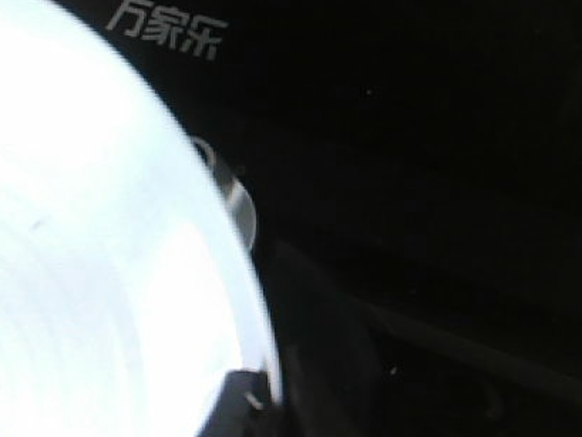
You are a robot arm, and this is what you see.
Distance between the spot at x=316, y=24 and the spot at x=217, y=377 please
Use cm. Answer: approximately 14.5 cm
Tell me how far into the scene the spot at x=316, y=24 sits, measured from the camera. Use cm. Answer: approximately 23.7 cm
Please compare the spot at x=326, y=423 and the spot at x=525, y=369 and say which is nearer to the camera. Answer: the spot at x=326, y=423
nearer the camera? the spot at x=574, y=311 or the spot at x=217, y=377 Answer: the spot at x=217, y=377
In the actual world, the spot at x=494, y=402 is how far from the spot at x=49, y=158? Use cm. Answer: approximately 13.4 cm
